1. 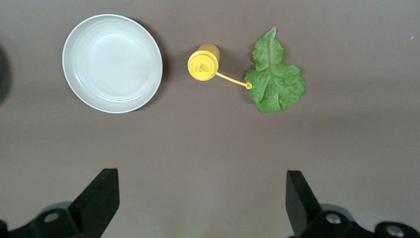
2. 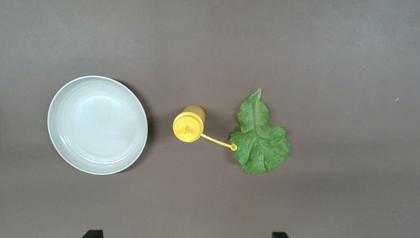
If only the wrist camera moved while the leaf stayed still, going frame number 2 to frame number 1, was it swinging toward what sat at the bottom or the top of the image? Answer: The bottom.
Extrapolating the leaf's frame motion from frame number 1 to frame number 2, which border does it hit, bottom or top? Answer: Bottom.
